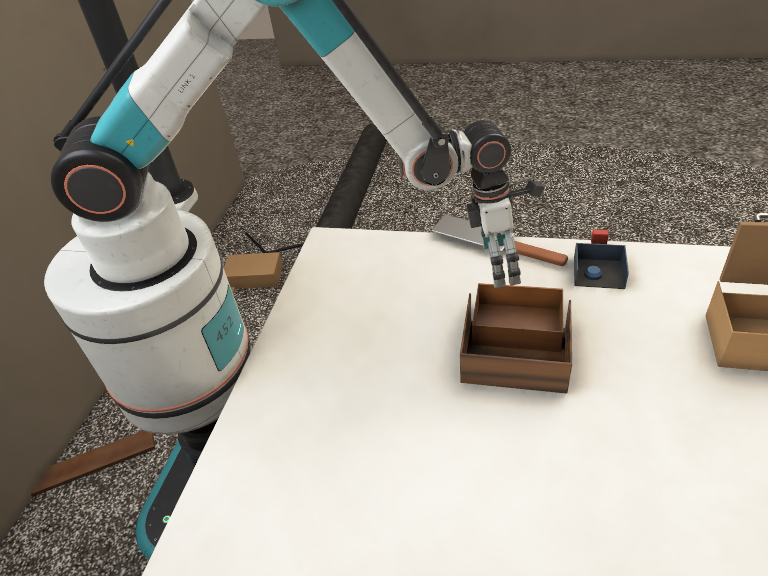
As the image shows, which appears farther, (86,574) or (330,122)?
(330,122)

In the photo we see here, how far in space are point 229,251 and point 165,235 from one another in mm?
1706

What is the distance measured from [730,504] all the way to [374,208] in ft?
6.890

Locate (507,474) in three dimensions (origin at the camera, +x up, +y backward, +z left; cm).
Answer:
(-29.5, -95.4, -19.6)

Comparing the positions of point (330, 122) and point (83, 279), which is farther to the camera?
point (330, 122)

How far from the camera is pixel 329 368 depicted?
1.155m

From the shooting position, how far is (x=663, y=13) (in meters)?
3.476

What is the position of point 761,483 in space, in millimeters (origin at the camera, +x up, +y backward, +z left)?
(-292, -901, -565)

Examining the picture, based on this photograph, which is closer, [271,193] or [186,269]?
[186,269]

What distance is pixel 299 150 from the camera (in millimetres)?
3271

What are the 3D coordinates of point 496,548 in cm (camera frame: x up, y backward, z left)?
(-37.6, -86.9, -16.2)

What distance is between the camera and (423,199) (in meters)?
2.803

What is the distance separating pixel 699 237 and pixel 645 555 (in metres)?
1.893

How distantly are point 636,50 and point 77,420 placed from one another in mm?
3562

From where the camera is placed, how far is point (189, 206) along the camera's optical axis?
120.9 cm

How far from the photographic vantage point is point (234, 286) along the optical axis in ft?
8.041

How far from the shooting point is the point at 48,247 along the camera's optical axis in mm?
1826

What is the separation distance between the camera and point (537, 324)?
1178mm

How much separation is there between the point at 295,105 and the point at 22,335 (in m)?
2.372

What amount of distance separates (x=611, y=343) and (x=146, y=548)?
1.183 metres

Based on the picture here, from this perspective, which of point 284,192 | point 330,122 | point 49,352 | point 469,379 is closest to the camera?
point 469,379

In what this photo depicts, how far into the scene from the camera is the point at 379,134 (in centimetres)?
319.3

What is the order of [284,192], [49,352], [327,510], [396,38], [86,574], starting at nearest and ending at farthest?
1. [327,510]
2. [86,574]
3. [49,352]
4. [284,192]
5. [396,38]
